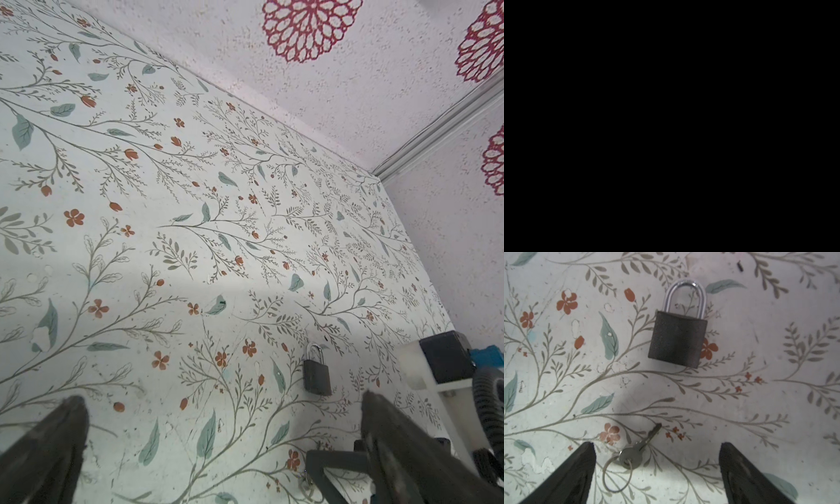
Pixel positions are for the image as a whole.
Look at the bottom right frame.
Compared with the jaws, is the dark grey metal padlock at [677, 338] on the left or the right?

Right, that's it.

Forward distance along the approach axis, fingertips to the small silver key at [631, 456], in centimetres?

1.1cm ahead.

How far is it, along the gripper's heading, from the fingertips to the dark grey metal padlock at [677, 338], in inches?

1.1in from the fingertips.

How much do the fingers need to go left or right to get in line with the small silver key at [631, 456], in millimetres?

Probably 17mm to the left.

